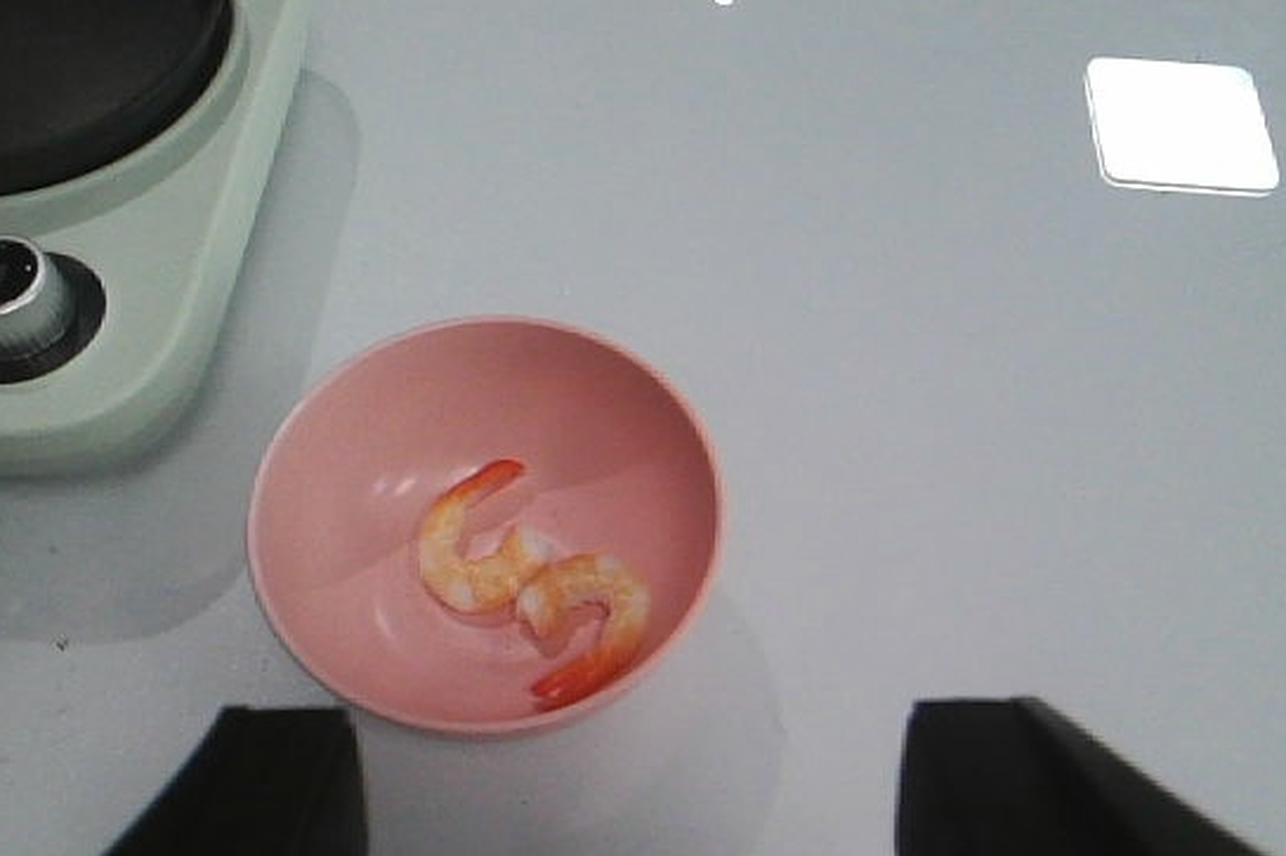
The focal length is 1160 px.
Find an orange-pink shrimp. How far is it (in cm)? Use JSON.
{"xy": [591, 578], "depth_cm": 36.9}
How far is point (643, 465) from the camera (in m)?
0.368
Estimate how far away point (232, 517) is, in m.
0.396
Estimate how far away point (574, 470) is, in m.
0.385
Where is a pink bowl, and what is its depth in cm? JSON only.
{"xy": [437, 402], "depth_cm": 37.3}
